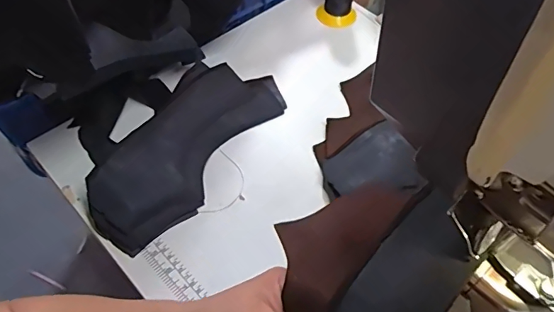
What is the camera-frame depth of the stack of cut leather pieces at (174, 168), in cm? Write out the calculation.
Edge pixels: (103, 238), (269, 76)
Real size across the view ≈ 28.5 cm
Size in the image = √((269 - 103)² + (238 - 76)²) = 232 px
Focal length ≈ 460 px
Depth = focal length · real size / size in the image = 460 · 28.5 / 232 = 56.5 cm
